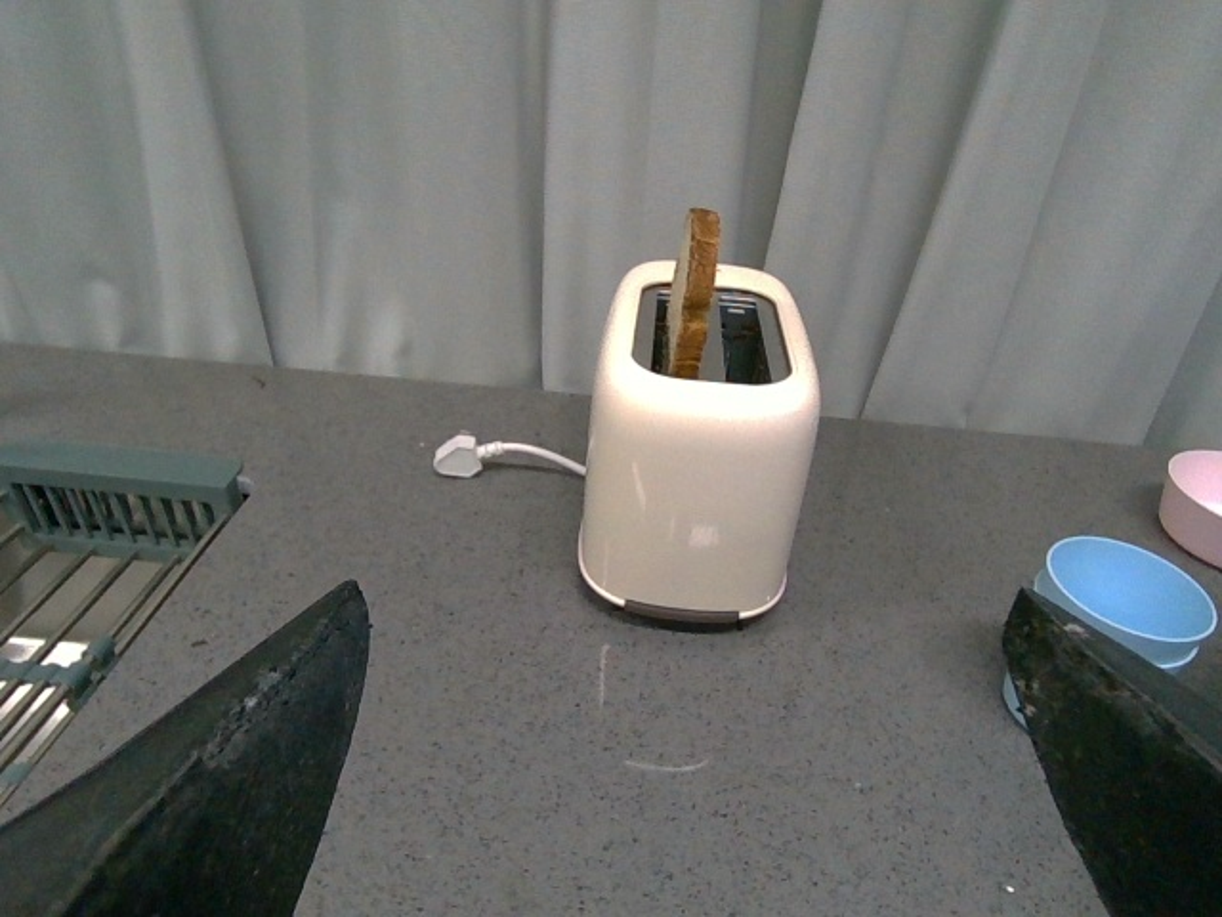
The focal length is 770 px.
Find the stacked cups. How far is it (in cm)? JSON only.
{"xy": [1129, 600], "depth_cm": 42.9}
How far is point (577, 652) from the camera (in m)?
0.46
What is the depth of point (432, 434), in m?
0.66
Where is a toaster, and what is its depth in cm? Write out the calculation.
Position in the image: (699, 459)
Endpoints: (590, 431), (812, 454)
Size in the image = sqrt((812 - 590)^2 + (454 - 431)^2) = 223 px
Real size: about 12.4 cm
Distance from the camera = focal length * real size / size in the image = 770 * 12.4 / 223 = 42.8 cm
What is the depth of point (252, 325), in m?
0.73
